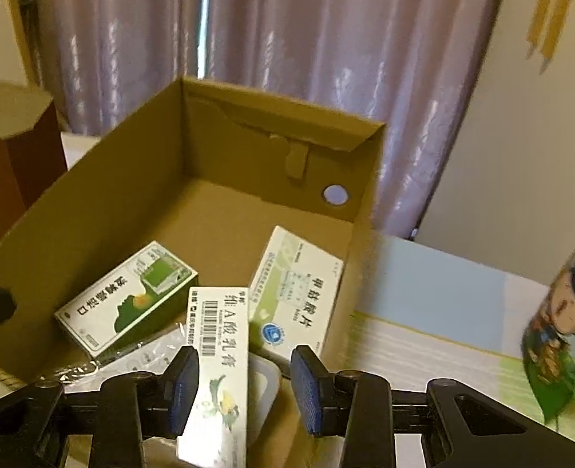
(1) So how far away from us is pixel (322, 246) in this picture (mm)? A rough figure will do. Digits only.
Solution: 433
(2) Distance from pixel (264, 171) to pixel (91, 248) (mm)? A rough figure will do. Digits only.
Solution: 198
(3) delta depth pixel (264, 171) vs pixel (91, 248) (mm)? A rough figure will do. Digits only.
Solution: 121
